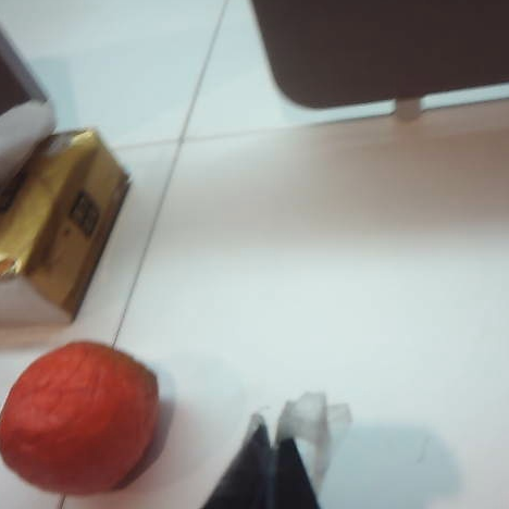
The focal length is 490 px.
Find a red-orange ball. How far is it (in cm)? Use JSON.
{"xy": [75, 416], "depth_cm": 22.1}
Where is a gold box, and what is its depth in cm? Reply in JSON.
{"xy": [49, 222], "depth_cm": 32.3}
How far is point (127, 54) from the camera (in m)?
0.56
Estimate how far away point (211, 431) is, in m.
0.28
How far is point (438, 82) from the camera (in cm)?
37.1
